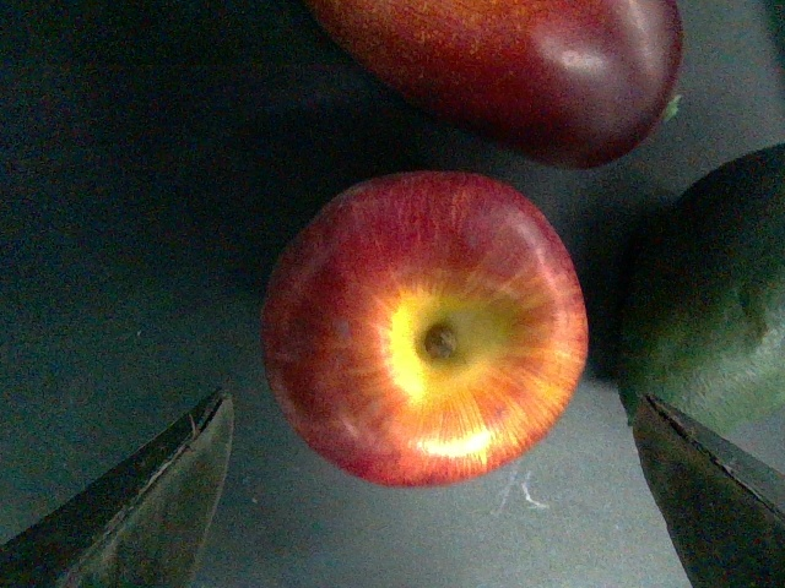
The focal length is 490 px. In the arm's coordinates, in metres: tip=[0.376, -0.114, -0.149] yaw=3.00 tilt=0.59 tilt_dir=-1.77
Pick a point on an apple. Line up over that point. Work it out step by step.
Apple: pixel (425, 328)
Spot straight below the gripper: (429, 408)
Error right in the picture ≈ -0.001 m
Error up in the picture ≈ 0.016 m
Picture right, in the arm's axes = (cos(yaw), sin(yaw)) = (cos(3.00), sin(3.00)) = (-0.990, 0.141)
Picture up, in the arm's axes = (-sin(yaw), cos(yaw)) = (-0.141, -0.990)
Move = error right × picture right + error up × picture up = -0.001 × (-0.990, 0.141) + 0.016 × (-0.141, -0.990) = (-0.001, -0.016) m
Target = tip + move = (0.376, -0.114) + (-0.001, -0.016) = (0.375, -0.130) m
Length of the move = √((-0.001)² + (-0.016)²) = 0.016 m
Already lined up (within 0.02 m)? 0.016 < 0.02, so yes
